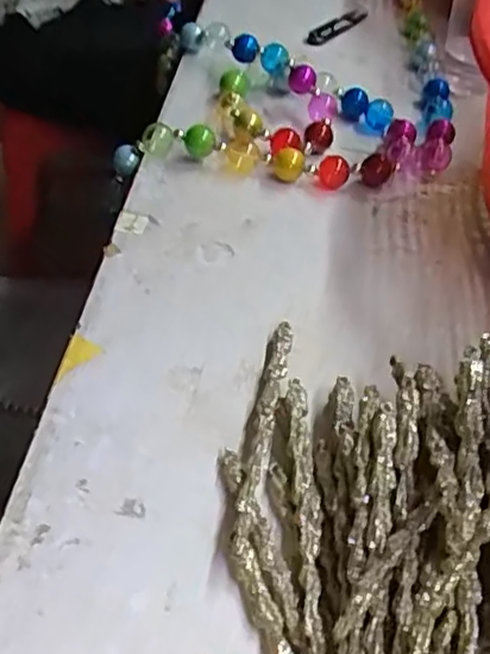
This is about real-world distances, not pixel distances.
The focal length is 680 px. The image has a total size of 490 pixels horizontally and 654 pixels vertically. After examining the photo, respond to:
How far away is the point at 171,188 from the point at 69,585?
29.7 cm

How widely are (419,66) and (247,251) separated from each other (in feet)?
1.046

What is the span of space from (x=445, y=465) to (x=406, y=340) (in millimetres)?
134

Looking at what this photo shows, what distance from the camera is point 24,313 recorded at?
36.59 inches

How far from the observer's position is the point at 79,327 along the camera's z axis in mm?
415

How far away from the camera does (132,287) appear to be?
0.441 m

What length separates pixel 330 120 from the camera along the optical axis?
561mm

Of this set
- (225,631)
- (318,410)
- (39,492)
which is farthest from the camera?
(318,410)

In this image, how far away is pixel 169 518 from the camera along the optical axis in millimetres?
336

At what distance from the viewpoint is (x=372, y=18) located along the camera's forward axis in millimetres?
738

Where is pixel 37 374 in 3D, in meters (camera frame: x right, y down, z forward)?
(-0.274, 0.063, 0.908)

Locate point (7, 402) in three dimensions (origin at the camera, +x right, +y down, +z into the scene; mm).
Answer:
(-306, 97, 885)

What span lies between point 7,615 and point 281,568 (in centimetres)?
12.3

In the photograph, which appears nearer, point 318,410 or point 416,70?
point 318,410

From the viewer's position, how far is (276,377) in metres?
0.392

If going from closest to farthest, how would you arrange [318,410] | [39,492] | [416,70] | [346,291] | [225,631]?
[225,631] → [39,492] → [318,410] → [346,291] → [416,70]

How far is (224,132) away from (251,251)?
14.1cm

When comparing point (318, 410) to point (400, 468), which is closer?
point (400, 468)

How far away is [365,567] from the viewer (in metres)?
0.290

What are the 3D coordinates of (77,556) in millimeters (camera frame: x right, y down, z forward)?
(-79, 108, 321)

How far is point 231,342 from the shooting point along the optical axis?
41.3 centimetres

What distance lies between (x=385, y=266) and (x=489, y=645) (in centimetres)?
26.4
